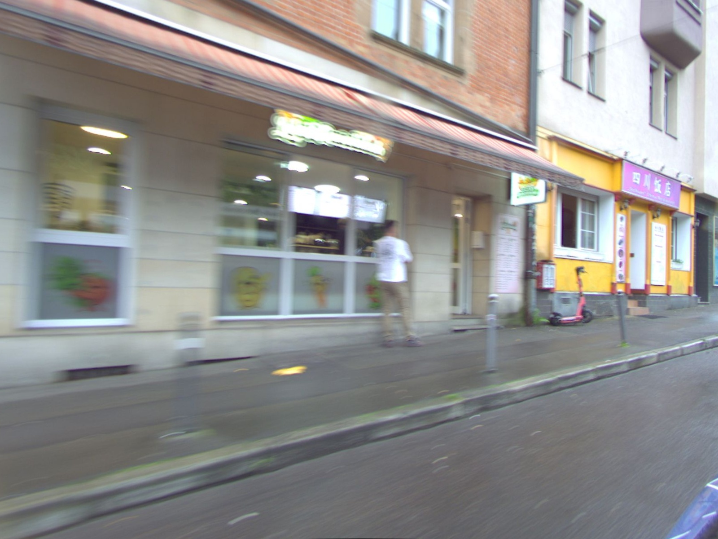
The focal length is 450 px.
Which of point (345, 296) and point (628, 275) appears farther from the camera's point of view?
point (628, 275)

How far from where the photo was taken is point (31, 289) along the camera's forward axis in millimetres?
4671

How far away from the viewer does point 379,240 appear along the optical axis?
6621 millimetres

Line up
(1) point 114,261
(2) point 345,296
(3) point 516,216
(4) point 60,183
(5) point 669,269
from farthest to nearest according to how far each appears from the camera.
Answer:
(5) point 669,269 → (3) point 516,216 → (4) point 60,183 → (2) point 345,296 → (1) point 114,261

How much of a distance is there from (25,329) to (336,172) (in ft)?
17.7

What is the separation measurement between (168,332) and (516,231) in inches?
264

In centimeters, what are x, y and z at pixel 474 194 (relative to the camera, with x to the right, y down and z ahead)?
(228, -143, 878)

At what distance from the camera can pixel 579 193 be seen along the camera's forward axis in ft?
36.2

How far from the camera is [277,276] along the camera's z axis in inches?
247

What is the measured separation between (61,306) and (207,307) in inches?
58.7

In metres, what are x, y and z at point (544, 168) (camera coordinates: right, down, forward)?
(3.02, -1.58, 7.21)

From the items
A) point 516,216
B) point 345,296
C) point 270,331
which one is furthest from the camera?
point 516,216

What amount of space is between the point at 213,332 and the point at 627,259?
34.8ft

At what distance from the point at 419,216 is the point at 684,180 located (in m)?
11.3

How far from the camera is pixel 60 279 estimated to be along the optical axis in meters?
4.83

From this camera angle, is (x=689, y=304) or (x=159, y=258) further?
(x=689, y=304)

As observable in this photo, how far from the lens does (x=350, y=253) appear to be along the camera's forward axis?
6.99m

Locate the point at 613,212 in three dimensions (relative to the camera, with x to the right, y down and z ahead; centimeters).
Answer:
(642, -138, 1117)

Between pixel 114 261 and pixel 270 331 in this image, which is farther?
pixel 270 331

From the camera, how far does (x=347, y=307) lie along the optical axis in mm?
6959

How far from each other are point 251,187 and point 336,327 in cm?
466

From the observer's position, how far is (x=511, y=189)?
346 inches

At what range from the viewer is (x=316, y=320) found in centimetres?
636
